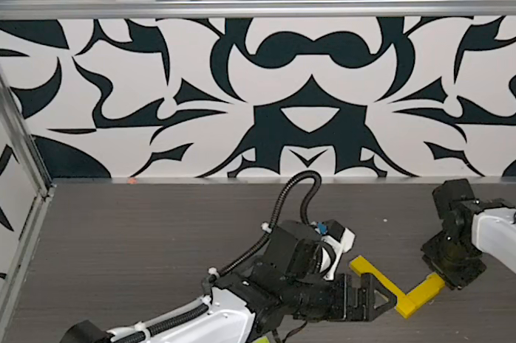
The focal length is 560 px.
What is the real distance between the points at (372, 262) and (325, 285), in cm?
31.1
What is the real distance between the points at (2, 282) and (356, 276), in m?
0.70
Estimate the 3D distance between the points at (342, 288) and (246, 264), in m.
0.14
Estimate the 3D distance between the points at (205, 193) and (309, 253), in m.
0.58
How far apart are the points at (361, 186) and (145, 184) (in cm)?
48.0
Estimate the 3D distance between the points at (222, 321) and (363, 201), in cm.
69.3
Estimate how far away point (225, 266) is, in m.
0.72
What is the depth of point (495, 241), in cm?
75.1
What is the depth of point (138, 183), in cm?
126.0
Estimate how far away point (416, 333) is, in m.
1.00
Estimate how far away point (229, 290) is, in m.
0.66
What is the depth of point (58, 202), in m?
1.22
